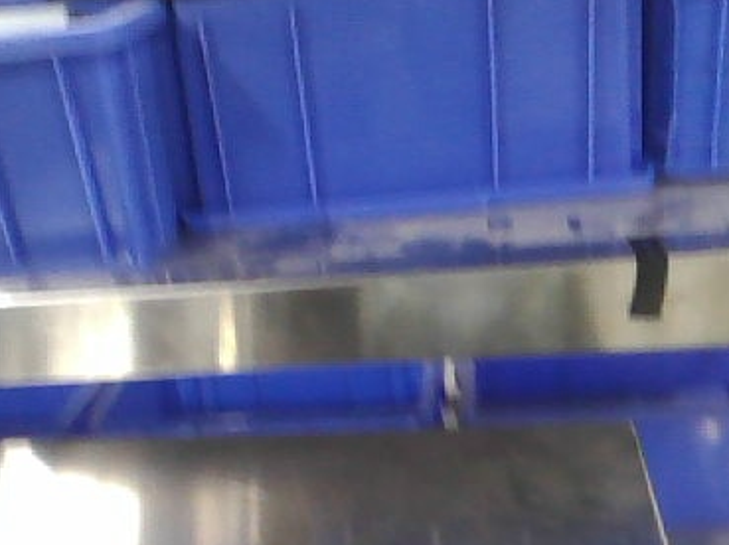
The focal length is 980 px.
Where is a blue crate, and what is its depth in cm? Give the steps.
Position in the image: (461, 83)
Edges: (188, 109), (639, 59)
Apparent span = √((639 - 188)² + (109 - 59)²) = 454 px
True span ≈ 32.6 cm
Distance = focal length · true span / apparent span = 980 · 32.6 / 454 = 70.4 cm
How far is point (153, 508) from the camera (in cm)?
57.2
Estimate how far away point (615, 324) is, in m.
0.568
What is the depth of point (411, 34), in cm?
69.0
